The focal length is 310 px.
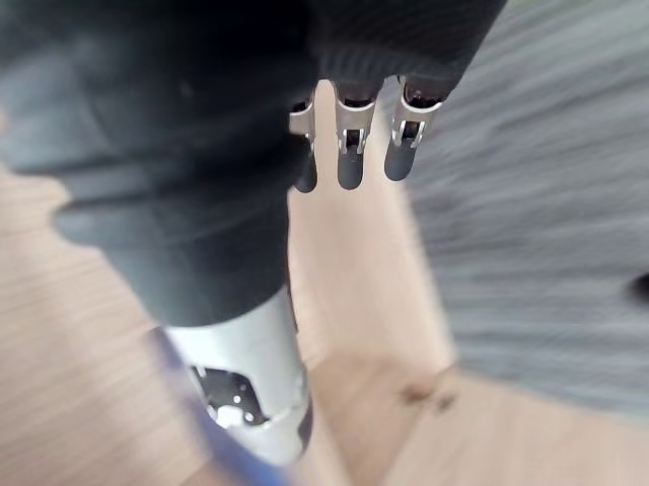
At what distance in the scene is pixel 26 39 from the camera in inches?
1.43

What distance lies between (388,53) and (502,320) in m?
0.748

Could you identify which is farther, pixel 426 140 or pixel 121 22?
pixel 426 140

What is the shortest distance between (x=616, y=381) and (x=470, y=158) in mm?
506

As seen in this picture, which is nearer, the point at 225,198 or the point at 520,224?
the point at 225,198

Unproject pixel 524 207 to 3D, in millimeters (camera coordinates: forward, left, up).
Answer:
(575, -390, 89)

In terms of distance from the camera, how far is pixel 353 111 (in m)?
0.137

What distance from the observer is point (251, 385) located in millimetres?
94

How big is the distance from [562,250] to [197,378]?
67.5 centimetres

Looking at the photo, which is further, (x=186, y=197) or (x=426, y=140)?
(x=426, y=140)

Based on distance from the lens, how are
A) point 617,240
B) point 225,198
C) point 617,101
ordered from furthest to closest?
point 617,240 > point 617,101 > point 225,198

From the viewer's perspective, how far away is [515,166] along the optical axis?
0.564 m

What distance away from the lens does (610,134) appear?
0.469m

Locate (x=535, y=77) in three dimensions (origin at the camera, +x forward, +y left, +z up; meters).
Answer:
(0.505, -0.363, 0.293)

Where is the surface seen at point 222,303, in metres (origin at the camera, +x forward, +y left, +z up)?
(0.074, 0.023, -0.012)

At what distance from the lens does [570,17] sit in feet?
1.490

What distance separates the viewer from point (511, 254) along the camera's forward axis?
0.617 metres

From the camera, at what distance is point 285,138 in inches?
2.37

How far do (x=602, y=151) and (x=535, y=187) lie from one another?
10.2cm

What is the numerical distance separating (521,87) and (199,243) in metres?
0.656

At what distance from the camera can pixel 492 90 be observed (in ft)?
1.804

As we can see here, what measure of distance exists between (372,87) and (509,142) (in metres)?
0.570

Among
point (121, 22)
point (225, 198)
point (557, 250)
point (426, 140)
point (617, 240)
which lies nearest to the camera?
point (121, 22)
